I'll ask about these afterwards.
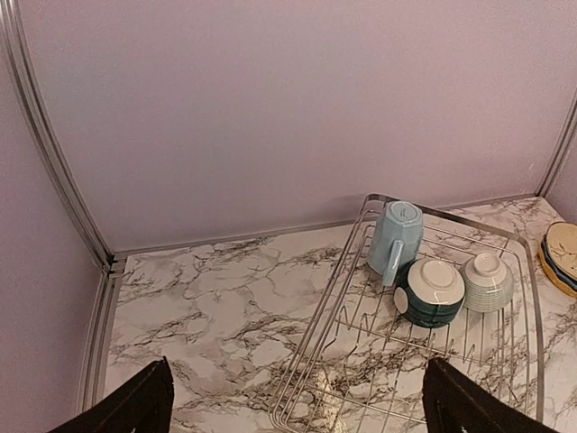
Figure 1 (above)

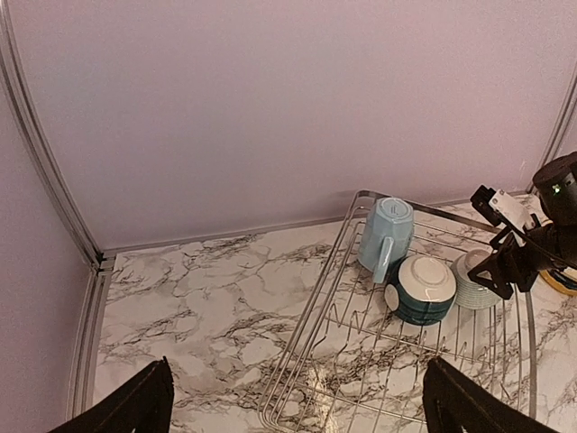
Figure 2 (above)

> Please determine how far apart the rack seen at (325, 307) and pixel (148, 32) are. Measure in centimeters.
49.6 cm
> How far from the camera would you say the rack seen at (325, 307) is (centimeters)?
47.1 cm
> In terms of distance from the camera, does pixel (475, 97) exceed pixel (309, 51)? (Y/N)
Y
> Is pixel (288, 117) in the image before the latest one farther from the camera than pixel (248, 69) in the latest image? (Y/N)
Y
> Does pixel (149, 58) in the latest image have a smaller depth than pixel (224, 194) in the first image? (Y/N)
Y
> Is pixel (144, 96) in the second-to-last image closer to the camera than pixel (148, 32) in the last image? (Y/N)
N
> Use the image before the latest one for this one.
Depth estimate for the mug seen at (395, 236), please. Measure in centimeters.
43.1 cm
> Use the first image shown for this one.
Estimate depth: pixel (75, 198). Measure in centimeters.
46.9 cm
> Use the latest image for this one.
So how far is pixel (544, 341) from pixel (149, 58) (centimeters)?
80.0 cm
